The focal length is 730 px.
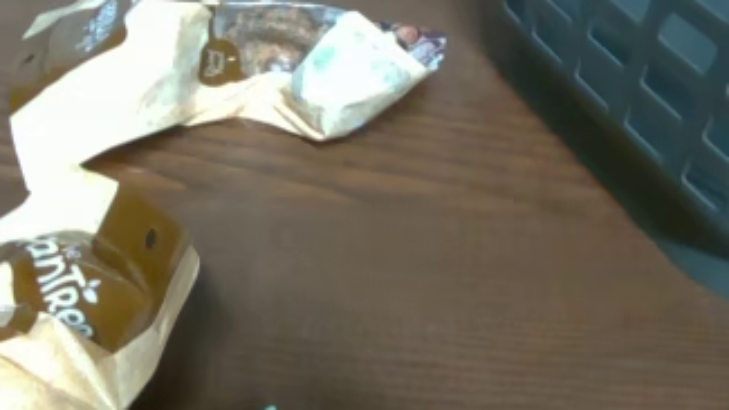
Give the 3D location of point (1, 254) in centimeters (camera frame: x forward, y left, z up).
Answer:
(23.4, 12.1, -1.6)

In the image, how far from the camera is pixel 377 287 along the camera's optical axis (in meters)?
0.297

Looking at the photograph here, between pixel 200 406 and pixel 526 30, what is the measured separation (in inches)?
9.46

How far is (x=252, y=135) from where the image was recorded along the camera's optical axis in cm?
34.8

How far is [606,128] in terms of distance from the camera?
0.345 metres

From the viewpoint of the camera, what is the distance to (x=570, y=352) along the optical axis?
0.291 meters

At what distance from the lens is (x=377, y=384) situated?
0.267 m

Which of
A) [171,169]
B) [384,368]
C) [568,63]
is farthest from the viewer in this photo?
[568,63]

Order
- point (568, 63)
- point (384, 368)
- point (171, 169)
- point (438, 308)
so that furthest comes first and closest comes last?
point (568, 63) → point (171, 169) → point (438, 308) → point (384, 368)

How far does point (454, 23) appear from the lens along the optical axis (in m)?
0.447

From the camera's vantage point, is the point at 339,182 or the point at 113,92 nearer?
the point at 113,92

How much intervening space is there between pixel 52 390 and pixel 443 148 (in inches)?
8.57

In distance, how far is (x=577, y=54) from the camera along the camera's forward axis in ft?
1.124

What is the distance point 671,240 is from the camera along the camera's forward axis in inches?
13.22

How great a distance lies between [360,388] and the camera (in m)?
0.265

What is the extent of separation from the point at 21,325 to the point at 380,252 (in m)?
0.149

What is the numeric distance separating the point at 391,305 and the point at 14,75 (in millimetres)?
217

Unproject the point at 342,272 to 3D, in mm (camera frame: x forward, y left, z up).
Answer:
(299, 10, -27)

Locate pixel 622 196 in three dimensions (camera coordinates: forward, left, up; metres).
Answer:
(0.355, -0.121, 0.005)

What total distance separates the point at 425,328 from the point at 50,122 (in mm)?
177

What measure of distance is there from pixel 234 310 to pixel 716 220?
191 millimetres

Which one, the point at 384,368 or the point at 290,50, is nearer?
the point at 384,368
